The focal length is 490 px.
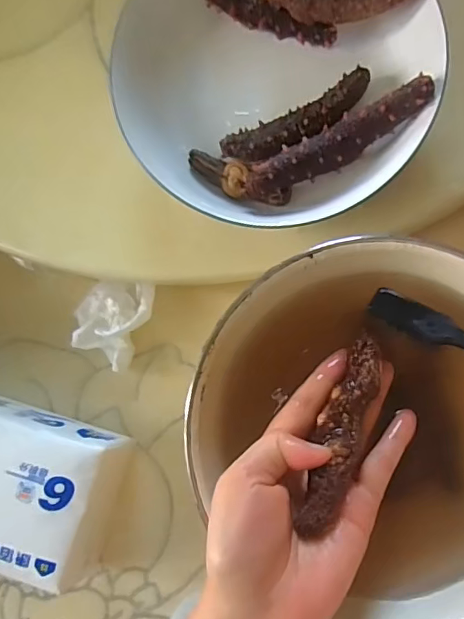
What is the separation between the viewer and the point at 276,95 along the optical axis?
1.056 ft

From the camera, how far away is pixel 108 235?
35.1 cm

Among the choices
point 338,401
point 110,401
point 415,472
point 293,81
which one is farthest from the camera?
point 110,401

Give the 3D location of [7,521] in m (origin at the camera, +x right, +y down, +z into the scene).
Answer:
(-0.132, 0.128, 0.297)

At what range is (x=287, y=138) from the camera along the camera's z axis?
0.291 metres

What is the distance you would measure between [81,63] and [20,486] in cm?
27.3

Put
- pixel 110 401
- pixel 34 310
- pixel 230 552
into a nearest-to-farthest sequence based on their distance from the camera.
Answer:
pixel 230 552 → pixel 110 401 → pixel 34 310

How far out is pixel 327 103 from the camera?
0.289 metres

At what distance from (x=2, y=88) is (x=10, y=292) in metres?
0.150

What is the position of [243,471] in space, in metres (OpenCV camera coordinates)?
(0.006, 0.078, 0.228)

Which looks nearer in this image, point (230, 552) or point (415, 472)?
point (230, 552)

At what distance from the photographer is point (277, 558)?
21.1 cm

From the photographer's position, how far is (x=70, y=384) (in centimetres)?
36.4

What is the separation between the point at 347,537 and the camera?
22.7 centimetres

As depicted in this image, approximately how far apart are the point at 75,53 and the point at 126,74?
0.072 meters

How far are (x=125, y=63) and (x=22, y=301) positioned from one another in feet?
0.697

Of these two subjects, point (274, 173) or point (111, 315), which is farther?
point (111, 315)

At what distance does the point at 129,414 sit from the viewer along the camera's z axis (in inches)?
13.93

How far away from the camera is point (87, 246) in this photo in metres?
0.352

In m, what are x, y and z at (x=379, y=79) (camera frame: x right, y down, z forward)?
(0.089, -0.134, 0.298)

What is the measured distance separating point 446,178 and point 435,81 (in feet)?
0.185

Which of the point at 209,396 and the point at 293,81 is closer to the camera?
the point at 209,396

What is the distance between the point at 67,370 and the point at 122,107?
0.589ft
